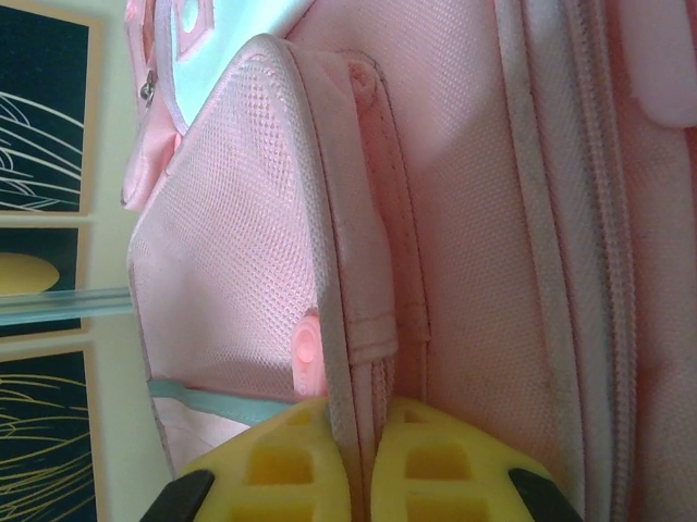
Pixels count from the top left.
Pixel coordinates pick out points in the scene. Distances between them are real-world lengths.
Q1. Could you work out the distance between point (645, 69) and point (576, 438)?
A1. About 63 mm apart.

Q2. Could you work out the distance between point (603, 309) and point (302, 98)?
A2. About 67 mm apart.

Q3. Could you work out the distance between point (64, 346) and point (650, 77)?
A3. About 938 mm apart.

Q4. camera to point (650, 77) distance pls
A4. Somewhere near 68 mm.

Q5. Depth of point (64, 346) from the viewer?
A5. 788 mm.

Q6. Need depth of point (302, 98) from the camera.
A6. It's roughly 82 mm from the lens.

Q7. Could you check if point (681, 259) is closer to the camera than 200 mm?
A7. yes

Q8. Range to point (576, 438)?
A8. I'd estimate 74 mm.

